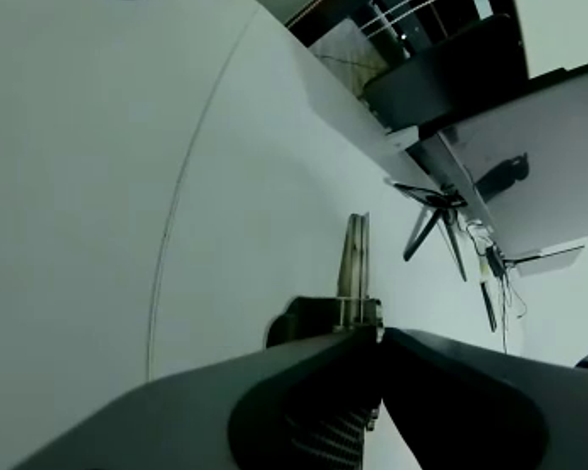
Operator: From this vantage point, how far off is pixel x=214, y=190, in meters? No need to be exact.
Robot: 0.17 m from the camera.
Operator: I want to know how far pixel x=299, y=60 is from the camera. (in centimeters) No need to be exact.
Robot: 27 cm.
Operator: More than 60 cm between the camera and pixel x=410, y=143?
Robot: No.
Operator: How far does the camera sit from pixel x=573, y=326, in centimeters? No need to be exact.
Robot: Somewhere near 113 cm.
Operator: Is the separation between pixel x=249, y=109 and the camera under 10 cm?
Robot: No.
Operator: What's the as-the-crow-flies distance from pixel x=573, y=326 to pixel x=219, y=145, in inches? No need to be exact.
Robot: Approximately 95 in.
